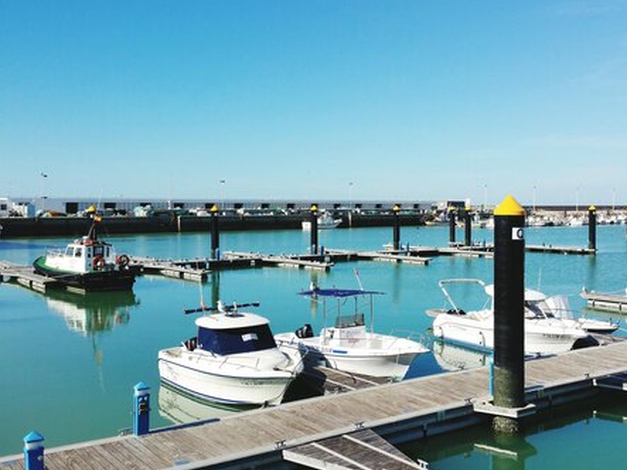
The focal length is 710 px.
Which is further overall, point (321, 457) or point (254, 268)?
point (254, 268)

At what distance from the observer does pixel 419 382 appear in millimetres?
17543

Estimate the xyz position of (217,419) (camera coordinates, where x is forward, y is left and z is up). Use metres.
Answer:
(14.74, 1.99, -3.83)

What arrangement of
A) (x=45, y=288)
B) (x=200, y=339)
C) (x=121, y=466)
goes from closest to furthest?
(x=121, y=466) → (x=200, y=339) → (x=45, y=288)

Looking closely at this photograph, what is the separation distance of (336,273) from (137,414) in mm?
38737

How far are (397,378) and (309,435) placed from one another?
19.9 feet

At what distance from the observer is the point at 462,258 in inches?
2531

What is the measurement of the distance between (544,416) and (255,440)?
25.5 feet

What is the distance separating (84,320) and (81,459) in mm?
22476

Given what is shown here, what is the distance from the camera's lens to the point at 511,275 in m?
14.9

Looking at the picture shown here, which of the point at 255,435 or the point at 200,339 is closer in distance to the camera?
the point at 255,435

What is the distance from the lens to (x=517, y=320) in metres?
15.0

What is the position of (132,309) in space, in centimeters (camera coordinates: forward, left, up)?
(3711, 936, -385)

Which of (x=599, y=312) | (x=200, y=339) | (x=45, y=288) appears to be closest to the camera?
(x=200, y=339)

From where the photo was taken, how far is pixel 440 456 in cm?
1494

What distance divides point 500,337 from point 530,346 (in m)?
9.36

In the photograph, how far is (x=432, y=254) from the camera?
6698cm

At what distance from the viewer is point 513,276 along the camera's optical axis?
14912 millimetres

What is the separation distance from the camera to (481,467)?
48.1 feet

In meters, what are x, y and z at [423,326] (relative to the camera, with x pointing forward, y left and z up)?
(30.69, -4.84, -4.00)

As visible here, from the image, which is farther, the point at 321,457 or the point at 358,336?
the point at 358,336

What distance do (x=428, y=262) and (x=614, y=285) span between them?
1697 centimetres

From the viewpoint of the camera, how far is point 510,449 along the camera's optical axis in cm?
1532
